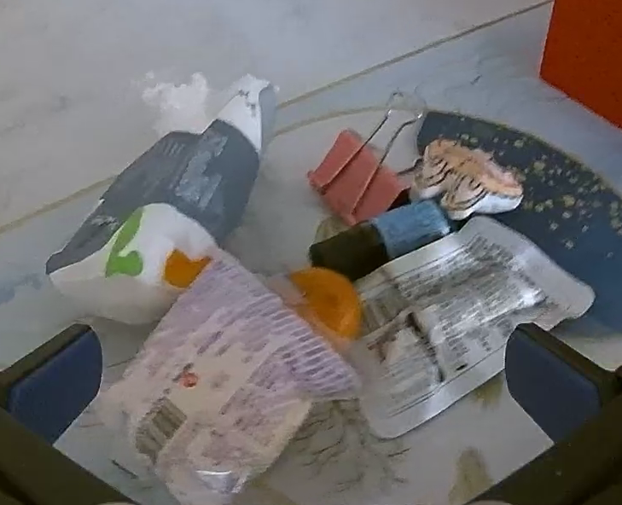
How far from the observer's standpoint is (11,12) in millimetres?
462

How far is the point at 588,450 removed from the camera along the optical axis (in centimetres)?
7.7

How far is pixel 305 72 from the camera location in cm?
39.8

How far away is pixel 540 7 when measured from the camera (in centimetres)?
46.7

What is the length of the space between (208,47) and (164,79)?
0.05m

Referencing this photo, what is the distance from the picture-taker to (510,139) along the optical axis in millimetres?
354

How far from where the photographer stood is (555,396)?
0.368ft

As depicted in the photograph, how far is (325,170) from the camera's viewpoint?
32.0cm

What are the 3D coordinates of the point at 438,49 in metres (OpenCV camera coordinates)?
(0.088, -0.137, 0.417)

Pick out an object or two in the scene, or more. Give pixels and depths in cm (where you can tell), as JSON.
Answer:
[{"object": "pale purple plastic snack packet", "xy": [227, 378], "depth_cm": 19.9}, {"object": "pink metal binder clip", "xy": [355, 177], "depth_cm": 30.8}, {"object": "blue band", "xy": [392, 237]}, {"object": "grey-and-white soft tissue pack", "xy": [176, 207], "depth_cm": 22.9}]

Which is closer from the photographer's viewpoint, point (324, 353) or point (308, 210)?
point (324, 353)

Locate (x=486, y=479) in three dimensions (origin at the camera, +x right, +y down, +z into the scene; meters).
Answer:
(0.065, 0.087, 0.225)

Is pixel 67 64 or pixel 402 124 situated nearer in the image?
pixel 402 124

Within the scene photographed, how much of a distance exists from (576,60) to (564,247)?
0.14 metres

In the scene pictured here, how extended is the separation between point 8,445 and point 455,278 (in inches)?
8.43

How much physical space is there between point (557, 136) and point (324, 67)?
6.07 inches

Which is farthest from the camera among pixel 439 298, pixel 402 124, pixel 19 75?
pixel 19 75

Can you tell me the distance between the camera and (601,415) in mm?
85
